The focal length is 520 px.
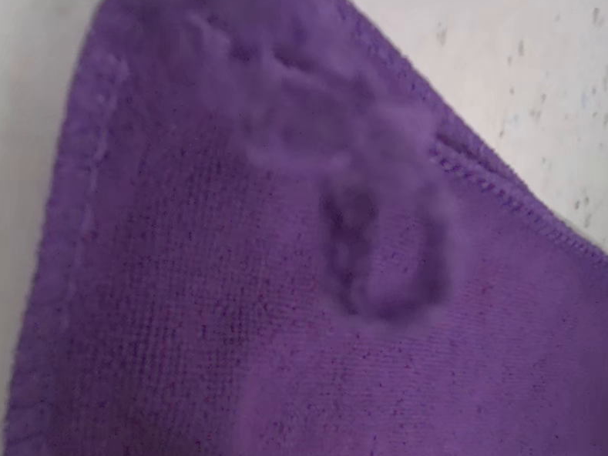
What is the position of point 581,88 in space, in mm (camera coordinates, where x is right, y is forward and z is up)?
(74, 162, 34)

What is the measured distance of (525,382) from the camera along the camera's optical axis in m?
0.144

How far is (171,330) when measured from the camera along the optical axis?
74 mm

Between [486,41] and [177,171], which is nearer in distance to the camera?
[177,171]

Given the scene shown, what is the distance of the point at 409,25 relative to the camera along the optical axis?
0.112 m

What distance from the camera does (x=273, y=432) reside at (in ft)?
0.293

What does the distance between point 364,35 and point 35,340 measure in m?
0.071

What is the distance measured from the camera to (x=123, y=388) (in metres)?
0.070

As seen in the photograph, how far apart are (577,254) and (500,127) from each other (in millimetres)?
42

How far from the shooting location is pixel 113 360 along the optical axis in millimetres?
70

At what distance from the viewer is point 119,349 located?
0.070 meters

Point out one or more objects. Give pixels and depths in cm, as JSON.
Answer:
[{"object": "fabric", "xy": [348, 434], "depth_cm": 10.2}]

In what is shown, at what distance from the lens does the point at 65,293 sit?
0.217 ft

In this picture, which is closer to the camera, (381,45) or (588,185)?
(381,45)

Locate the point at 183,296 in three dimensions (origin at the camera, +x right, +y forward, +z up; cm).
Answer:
(-1.8, 7.5, -1.0)

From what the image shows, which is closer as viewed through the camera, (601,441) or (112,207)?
(112,207)

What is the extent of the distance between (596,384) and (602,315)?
21 mm

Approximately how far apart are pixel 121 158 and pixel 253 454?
0.051 meters
